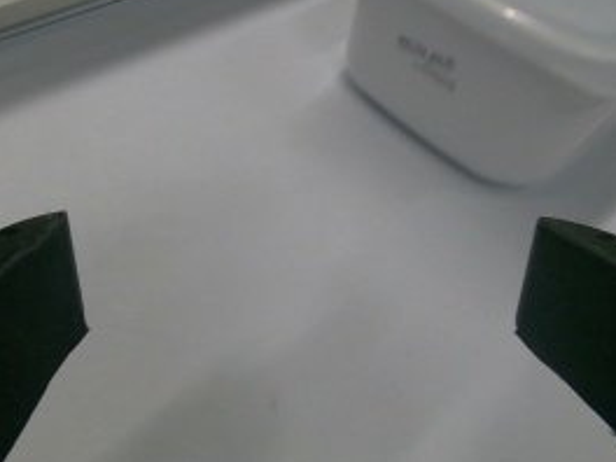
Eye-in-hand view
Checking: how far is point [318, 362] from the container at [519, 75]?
10.9 cm.

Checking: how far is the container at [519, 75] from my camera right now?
16.7 cm.

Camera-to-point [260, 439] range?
13.4 cm.

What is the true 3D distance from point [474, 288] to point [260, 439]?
8.9 cm.

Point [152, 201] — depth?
17.7 cm.

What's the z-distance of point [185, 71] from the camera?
22.4 cm.

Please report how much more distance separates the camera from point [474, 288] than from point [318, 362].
2.6 cm.

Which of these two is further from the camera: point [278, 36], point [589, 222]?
Point [278, 36].

